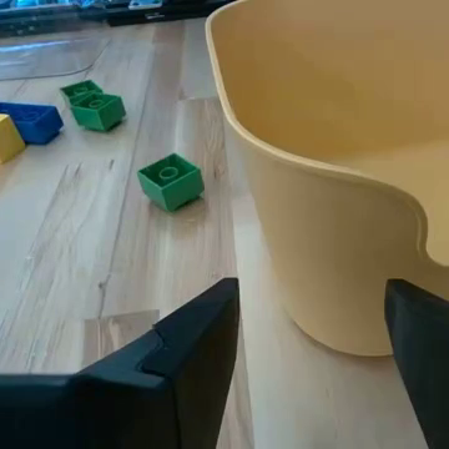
Question: If this photo were rotated 90 degrees counterclockwise, would the green block at column 170, row 178 end up below or above the blue block at column 34, row 117?
Answer: Above

Question: If I nudge the blue block at column 34, row 117 closer to the green block at column 170, row 178, which way does it travel in the photo, left or right?
Answer: Right

